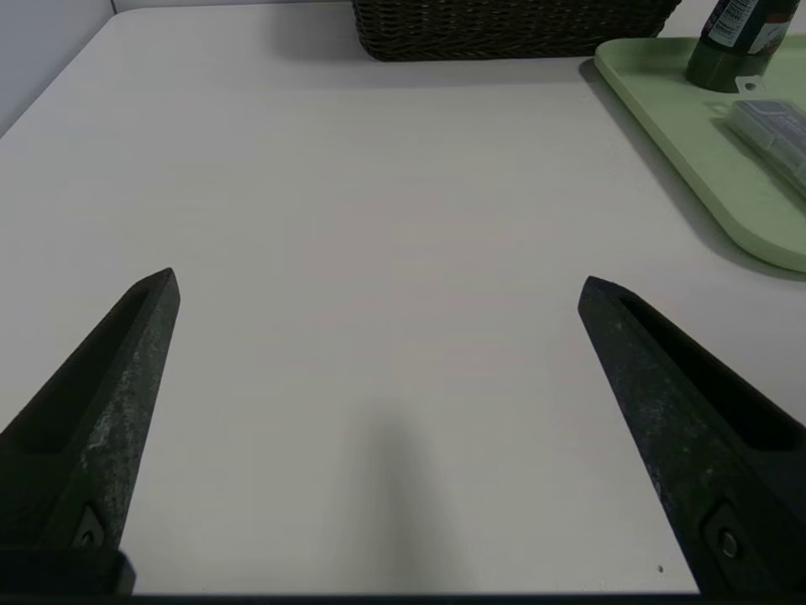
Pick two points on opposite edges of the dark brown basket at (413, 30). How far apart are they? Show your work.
Actual size ≈ 23.2 cm
Edges: (358, 30), (660, 30)
Size in pixels = 660 - 358 = 302 px
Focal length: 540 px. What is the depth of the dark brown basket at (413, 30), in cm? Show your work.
Distance from the camera = focal length × actual size / size in pixels = 540 × 23.2 / 302 = 41.5 cm
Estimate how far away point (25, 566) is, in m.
0.057
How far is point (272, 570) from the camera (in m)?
0.172
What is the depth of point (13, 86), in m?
0.397
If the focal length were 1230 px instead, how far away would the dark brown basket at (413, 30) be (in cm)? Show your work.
Distance from the camera = focal length × actual size / size in pixels = 1230 × 23.2 / 302 = 94.5 cm
